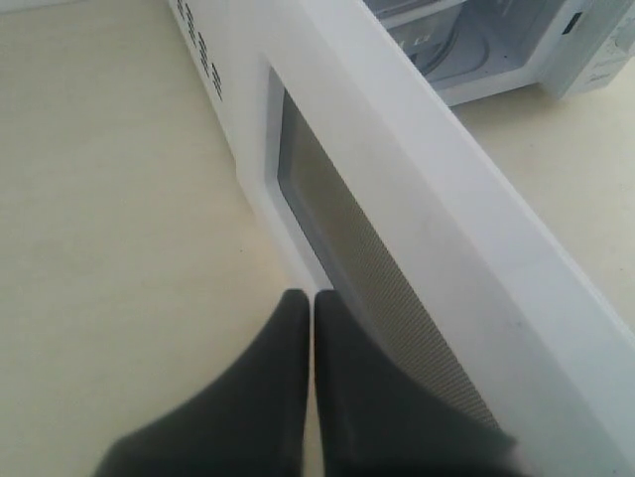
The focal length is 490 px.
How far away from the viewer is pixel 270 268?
419mm

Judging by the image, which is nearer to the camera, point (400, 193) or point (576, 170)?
point (400, 193)

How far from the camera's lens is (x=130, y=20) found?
55.7cm

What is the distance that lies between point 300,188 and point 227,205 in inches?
5.18

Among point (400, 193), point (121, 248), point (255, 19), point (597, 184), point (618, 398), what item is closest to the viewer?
point (618, 398)

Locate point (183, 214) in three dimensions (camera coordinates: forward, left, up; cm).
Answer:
(43.8, 11.9, 0.2)

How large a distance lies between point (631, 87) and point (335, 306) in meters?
0.633

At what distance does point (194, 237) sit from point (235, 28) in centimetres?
18.9

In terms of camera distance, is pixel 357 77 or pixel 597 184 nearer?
pixel 357 77

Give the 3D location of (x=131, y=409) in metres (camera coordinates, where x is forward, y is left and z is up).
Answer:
(0.352, 0.132, -0.138)

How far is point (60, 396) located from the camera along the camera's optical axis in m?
0.352

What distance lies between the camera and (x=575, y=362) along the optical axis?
13.9cm

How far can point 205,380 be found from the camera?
0.367 meters

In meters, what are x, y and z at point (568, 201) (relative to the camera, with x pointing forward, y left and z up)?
(0.491, -0.251, 0.015)

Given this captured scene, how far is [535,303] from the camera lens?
14.7 centimetres

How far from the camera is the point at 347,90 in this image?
193 mm

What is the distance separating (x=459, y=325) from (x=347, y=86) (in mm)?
99

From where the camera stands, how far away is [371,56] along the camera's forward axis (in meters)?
0.194

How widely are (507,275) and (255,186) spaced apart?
0.267m

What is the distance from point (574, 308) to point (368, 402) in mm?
107

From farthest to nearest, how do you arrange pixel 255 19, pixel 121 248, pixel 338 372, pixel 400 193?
1. pixel 121 248
2. pixel 255 19
3. pixel 400 193
4. pixel 338 372

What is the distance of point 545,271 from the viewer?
0.500ft

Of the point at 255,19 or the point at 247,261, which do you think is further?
the point at 247,261
